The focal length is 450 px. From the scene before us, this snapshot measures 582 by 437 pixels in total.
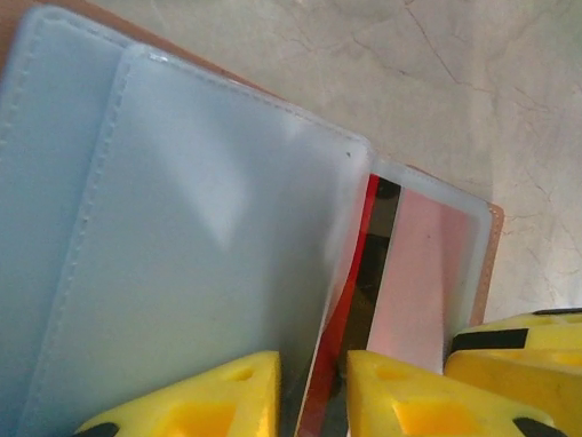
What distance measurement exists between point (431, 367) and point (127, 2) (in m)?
0.117

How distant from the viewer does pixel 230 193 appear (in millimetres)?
78

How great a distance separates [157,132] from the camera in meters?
0.068

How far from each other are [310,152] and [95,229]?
42 millimetres

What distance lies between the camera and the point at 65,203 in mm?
62

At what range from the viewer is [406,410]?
70mm

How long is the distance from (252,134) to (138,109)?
2.0 cm

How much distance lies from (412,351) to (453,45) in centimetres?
8.7

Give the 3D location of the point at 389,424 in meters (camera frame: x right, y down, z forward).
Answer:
(0.014, 0.029, 0.063)

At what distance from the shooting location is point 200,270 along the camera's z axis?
0.076 m

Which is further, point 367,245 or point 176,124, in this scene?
point 367,245

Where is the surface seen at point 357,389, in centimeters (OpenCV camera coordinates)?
(1.2, 3.0, 7.8)

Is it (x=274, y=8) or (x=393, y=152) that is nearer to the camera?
(x=274, y=8)

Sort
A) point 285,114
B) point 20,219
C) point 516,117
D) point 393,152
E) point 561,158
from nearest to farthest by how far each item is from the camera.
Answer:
point 20,219 < point 285,114 < point 393,152 < point 516,117 < point 561,158

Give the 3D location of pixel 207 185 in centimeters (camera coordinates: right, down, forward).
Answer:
(-1.4, -0.5, 7.5)

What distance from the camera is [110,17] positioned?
0.069 meters

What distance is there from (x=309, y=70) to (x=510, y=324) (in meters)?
0.096

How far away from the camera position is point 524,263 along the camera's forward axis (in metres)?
0.176

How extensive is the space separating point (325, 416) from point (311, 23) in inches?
3.38

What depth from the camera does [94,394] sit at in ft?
0.226

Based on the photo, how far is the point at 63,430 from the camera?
0.068 m

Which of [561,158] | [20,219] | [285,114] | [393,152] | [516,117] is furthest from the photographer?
[561,158]
